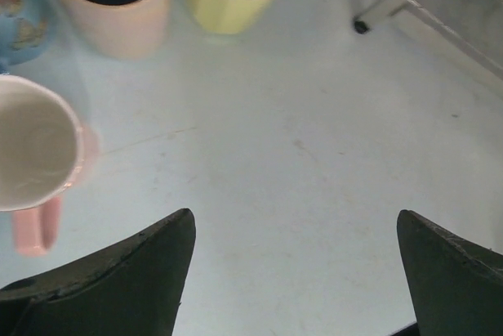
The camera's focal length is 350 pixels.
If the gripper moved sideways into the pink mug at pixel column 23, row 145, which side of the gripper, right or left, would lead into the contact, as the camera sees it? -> left
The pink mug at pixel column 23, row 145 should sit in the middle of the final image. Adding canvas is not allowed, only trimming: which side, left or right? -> right
